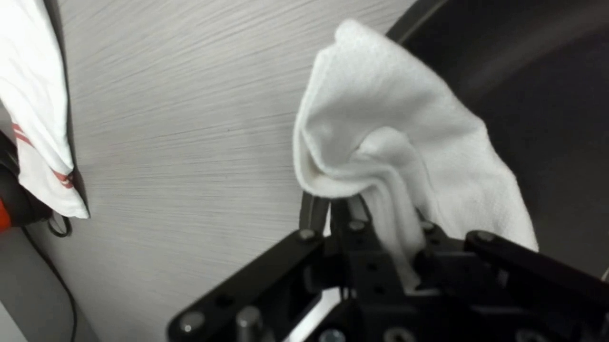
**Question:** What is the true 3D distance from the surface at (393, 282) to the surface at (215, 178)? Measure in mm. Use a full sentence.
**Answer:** The estimated distance from the surface at (215, 178) to the surface at (393, 282) is 238 millimetres.

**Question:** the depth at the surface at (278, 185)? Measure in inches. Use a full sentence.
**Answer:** The surface at (278, 185) sits 11 inches from the camera.

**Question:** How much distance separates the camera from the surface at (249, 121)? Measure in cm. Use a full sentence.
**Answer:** The surface at (249, 121) lies at roughly 25 centimetres from the camera.

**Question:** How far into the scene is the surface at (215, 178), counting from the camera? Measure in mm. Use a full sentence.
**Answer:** The distance between the lens and the surface at (215, 178) is 306 millimetres.

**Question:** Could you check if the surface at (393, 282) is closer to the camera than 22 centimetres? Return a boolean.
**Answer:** True

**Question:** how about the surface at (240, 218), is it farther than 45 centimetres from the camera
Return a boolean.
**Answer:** False

